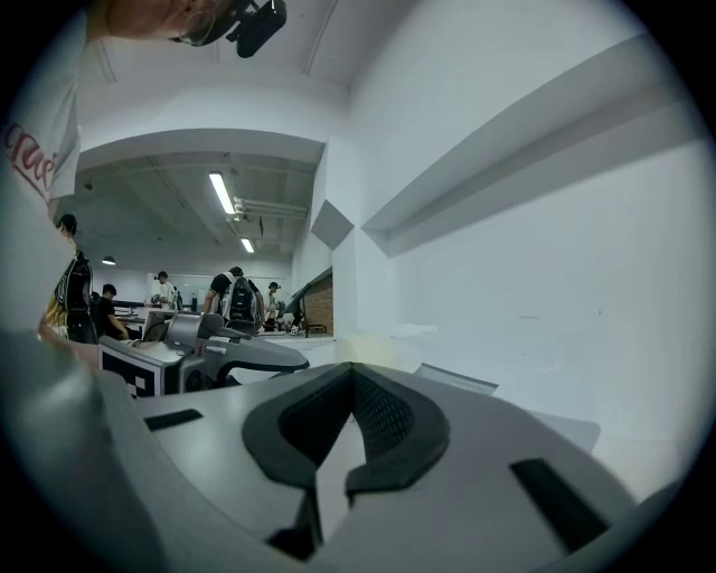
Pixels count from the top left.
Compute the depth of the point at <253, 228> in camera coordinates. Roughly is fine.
4.1m
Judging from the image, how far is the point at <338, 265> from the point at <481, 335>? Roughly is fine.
0.9m
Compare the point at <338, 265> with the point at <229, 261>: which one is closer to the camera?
the point at <338, 265>
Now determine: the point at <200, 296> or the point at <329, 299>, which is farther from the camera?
the point at <200, 296>
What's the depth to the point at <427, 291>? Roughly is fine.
0.6m
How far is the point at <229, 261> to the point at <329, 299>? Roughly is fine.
4.2m
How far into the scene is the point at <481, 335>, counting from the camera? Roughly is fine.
0.4m
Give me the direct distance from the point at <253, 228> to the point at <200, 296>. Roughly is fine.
2.7m
